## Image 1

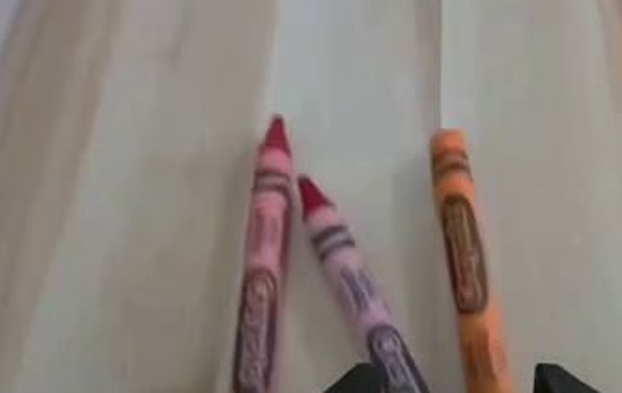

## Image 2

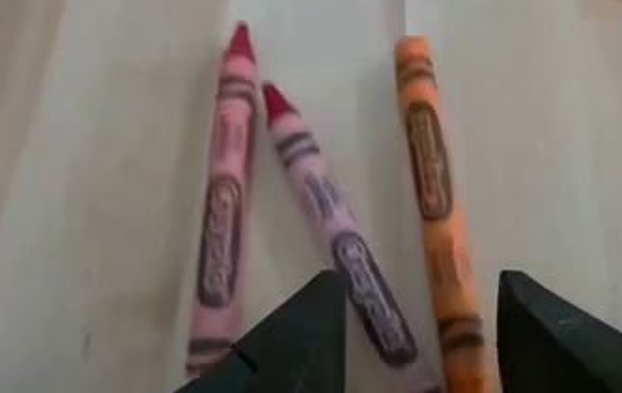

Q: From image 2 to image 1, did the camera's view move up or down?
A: Up.
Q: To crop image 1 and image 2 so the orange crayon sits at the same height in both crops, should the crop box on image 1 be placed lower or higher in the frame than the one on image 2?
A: Lower.
